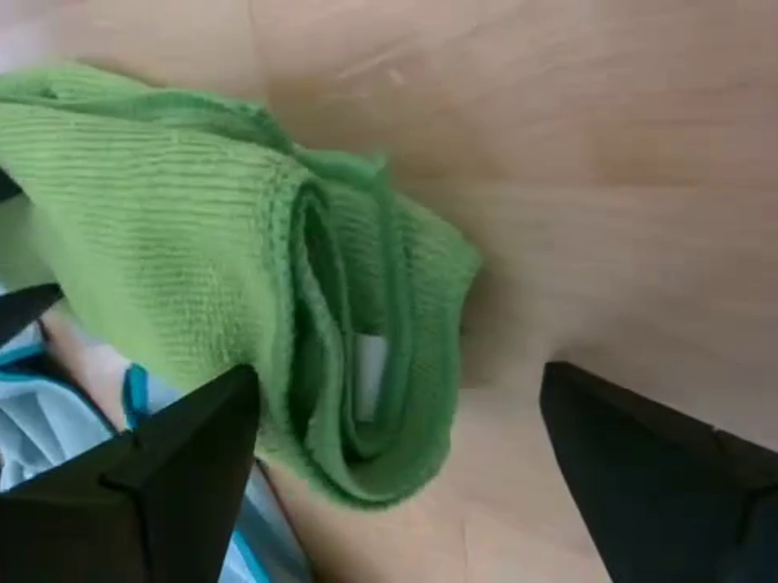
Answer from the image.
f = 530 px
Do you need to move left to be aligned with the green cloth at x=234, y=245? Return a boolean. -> true
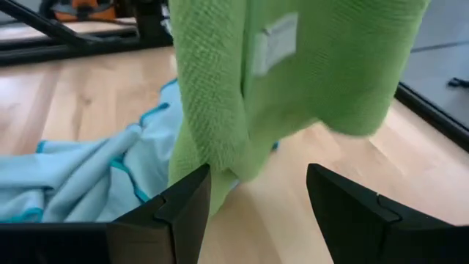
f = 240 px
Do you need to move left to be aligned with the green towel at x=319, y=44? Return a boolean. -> false
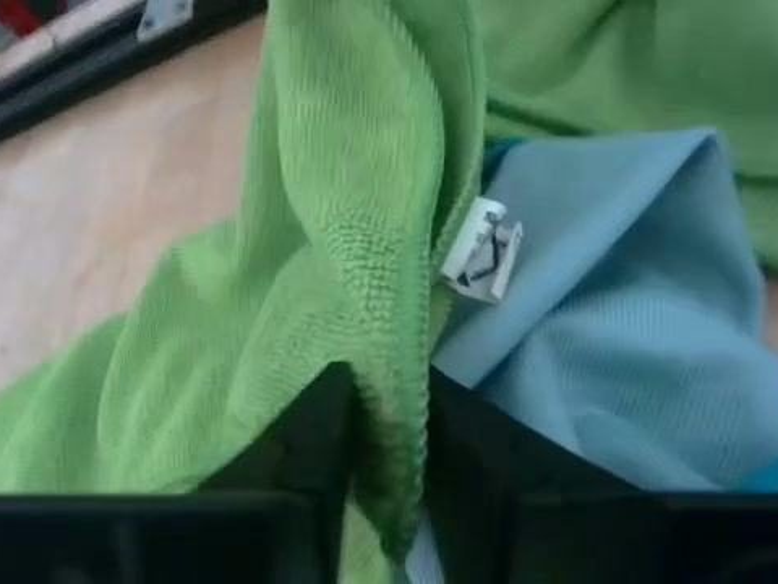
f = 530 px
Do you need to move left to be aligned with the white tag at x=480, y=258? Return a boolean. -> false
